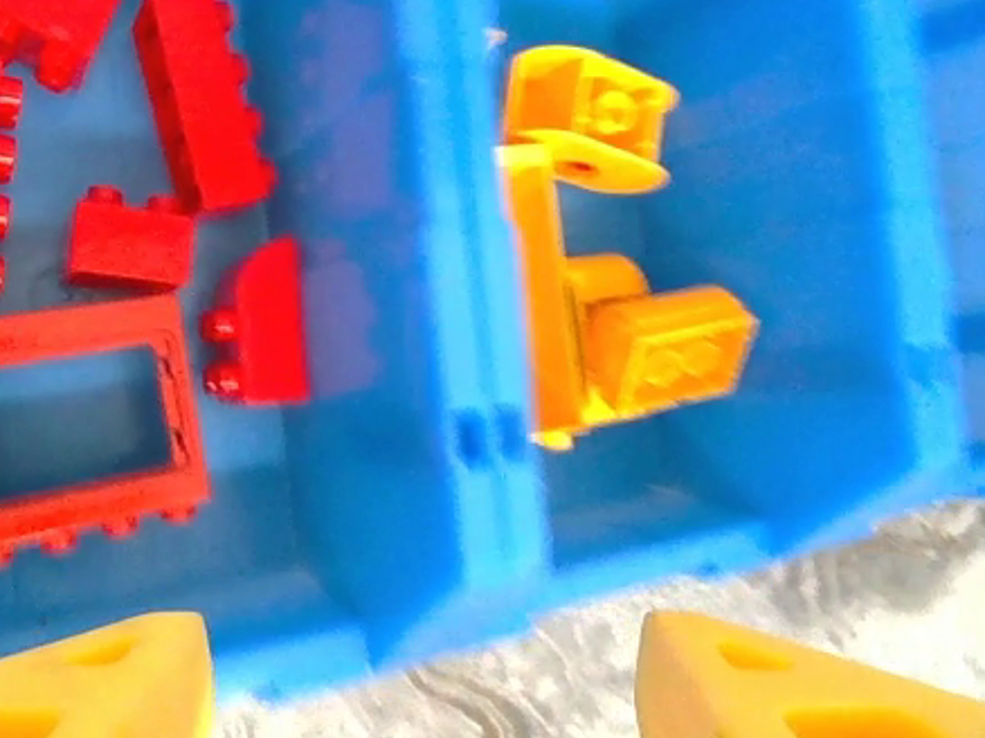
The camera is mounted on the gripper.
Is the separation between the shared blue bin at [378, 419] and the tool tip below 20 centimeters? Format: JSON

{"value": true}

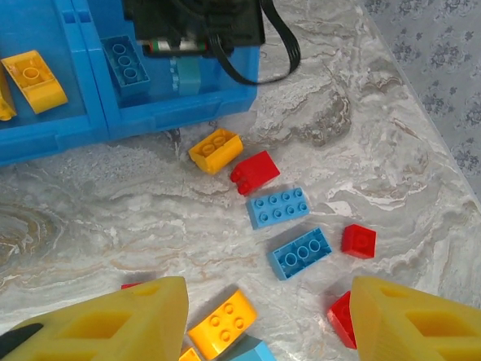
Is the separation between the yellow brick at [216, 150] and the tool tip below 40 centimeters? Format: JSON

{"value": true}

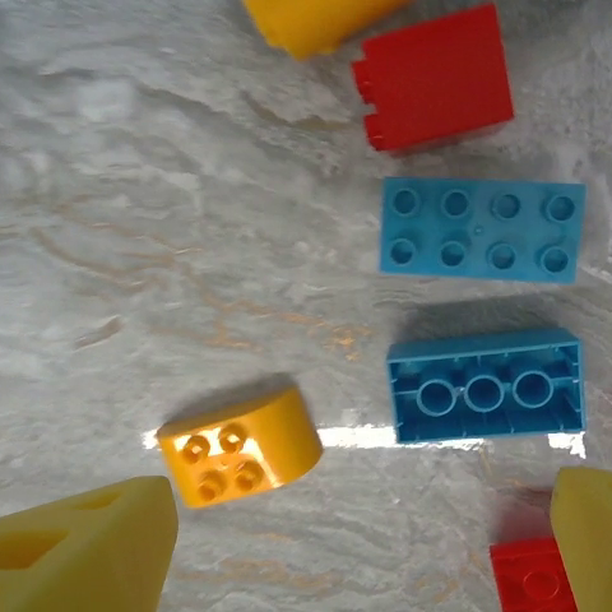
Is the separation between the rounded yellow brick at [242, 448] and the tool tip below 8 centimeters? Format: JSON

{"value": false}

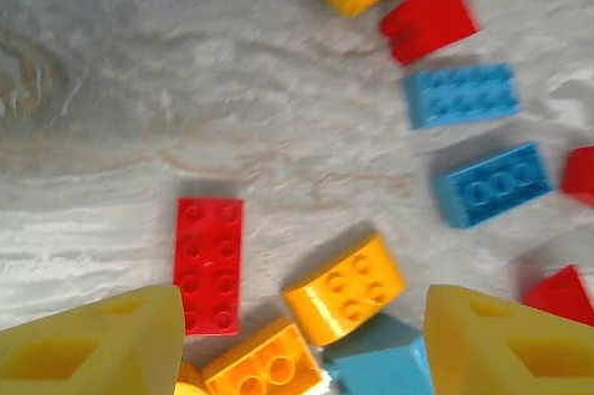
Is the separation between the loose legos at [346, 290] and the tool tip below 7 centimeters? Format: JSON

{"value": false}

